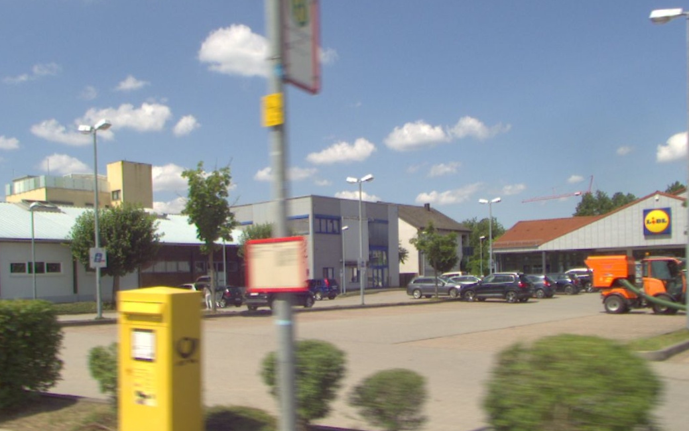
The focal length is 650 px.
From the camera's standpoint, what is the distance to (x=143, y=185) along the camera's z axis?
73764 millimetres

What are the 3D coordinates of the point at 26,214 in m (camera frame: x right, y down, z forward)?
(-22.57, -0.09, 45.44)

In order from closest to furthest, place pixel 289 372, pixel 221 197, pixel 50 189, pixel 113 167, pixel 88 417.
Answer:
pixel 289 372
pixel 88 417
pixel 221 197
pixel 50 189
pixel 113 167

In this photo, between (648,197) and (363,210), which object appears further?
(363,210)

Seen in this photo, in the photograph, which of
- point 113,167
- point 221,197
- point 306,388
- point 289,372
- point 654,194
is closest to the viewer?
point 289,372

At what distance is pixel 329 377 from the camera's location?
4.93 metres

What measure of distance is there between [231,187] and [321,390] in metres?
21.3

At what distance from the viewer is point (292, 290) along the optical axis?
14.1 feet

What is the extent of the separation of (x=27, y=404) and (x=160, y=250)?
35.9 m

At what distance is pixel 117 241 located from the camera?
1522 inches

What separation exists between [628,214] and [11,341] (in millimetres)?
54175

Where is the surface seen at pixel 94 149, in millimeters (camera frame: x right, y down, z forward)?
(-8359, -2106, 21730)

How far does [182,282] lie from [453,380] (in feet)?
136

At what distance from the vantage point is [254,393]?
27.4 ft

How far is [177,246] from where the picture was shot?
47.8 metres

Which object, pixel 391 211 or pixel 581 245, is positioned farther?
pixel 391 211

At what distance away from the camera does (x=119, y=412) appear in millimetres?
5535

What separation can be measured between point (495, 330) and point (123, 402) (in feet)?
48.3

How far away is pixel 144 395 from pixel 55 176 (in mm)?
70049

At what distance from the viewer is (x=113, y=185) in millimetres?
72914

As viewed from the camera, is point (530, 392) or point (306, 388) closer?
point (530, 392)

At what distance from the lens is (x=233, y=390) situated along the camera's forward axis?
865 centimetres

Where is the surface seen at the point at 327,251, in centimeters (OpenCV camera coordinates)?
(-172, 345, 6359)
